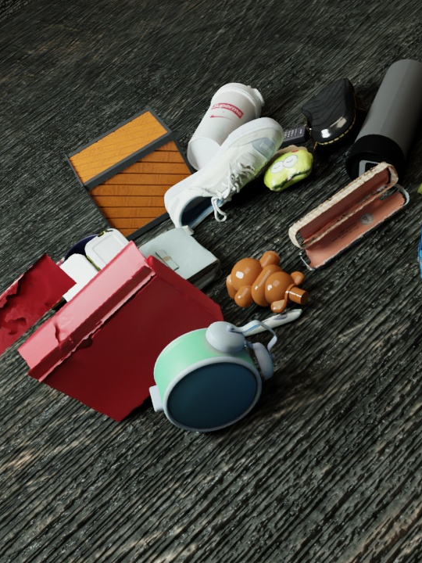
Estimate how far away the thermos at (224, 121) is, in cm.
129.5
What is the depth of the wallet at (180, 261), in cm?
111.7
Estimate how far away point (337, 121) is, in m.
1.17
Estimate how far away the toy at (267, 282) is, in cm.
100.5
